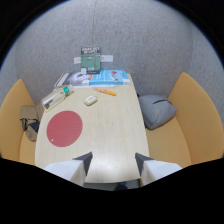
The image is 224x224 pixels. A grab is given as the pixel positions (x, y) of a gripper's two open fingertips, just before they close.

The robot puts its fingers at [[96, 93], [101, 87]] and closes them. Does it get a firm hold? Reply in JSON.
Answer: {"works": true}

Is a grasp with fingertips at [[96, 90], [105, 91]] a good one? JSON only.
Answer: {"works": false, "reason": "too_narrow"}

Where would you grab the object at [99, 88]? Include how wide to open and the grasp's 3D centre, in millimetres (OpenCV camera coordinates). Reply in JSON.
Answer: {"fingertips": [[99, 94], [104, 88]], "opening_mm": 64, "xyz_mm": [-55, -118, 472]}

